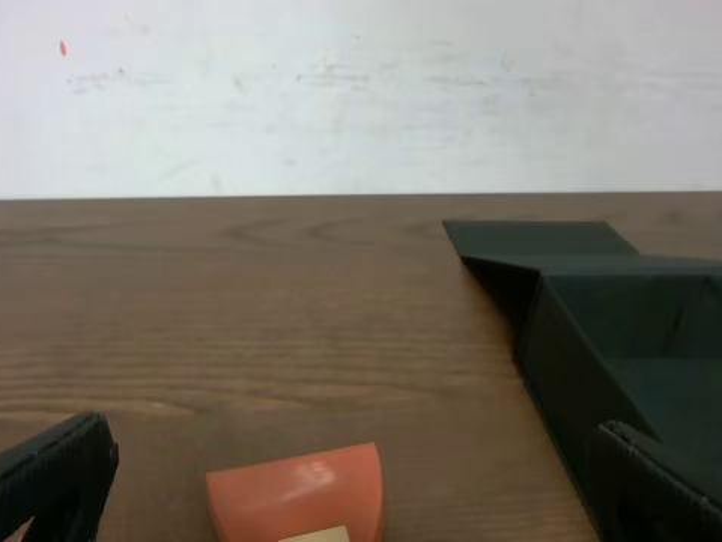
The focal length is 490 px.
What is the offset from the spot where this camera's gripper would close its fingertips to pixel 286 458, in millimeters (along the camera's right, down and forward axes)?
(-42, 76, 191)

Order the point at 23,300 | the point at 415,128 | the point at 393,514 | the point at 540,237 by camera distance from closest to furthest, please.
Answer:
the point at 393,514
the point at 23,300
the point at 540,237
the point at 415,128

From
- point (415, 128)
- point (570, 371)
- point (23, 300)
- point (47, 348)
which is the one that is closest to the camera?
point (570, 371)

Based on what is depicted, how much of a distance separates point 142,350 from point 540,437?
28.4cm

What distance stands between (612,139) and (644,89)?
2.56 inches

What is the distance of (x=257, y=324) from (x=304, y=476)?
15.3 cm

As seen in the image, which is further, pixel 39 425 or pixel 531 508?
pixel 39 425

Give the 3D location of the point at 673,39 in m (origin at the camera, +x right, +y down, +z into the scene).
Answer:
(0.364, -0.270, 0.570)

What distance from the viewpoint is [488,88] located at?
56.9 centimetres

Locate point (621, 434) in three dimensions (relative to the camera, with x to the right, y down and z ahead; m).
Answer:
(0.046, 0.029, 0.086)

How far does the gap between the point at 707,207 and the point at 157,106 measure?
68.8 cm

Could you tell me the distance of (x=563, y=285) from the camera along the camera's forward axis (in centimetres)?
32.8

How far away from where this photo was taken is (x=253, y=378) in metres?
0.340

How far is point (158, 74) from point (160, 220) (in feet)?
0.508

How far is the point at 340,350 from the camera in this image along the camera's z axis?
1.211 feet

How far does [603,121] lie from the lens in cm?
61.0

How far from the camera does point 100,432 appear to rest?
0.296 feet

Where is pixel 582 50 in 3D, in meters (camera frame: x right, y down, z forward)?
(0.255, -0.253, 0.562)

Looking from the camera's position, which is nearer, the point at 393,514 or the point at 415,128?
the point at 393,514

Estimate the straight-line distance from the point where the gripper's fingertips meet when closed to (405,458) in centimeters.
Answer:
21.2

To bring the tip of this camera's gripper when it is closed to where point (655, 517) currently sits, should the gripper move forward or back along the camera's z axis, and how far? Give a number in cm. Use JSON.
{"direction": "back", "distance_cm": 1.9}

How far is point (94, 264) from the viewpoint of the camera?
1.489 feet

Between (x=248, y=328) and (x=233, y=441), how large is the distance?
0.109 meters

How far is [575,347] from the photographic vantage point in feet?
0.919

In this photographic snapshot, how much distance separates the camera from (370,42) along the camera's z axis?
52.7 cm

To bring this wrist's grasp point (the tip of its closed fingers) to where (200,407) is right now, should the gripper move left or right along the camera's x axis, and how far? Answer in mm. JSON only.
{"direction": "left", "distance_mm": 102}

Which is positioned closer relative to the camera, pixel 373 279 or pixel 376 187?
pixel 373 279
